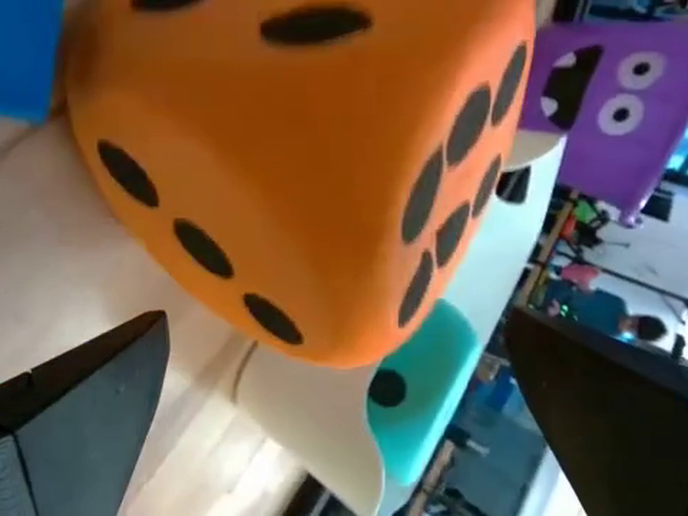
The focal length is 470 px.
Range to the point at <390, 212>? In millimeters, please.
74 millimeters.
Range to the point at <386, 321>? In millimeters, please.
91 millimeters.
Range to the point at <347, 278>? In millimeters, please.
79 millimeters.
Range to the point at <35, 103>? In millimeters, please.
64 millimeters.
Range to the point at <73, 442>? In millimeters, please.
66 millimeters.
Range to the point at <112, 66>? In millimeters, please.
78 millimeters.
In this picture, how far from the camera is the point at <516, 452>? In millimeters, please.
4184 millimeters.
